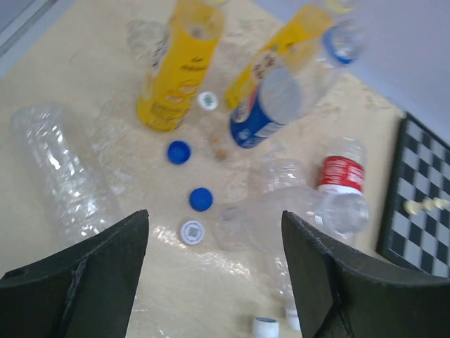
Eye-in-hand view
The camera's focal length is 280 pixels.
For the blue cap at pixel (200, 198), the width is three centimetres.
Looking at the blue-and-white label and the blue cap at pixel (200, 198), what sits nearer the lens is the blue-and-white label.
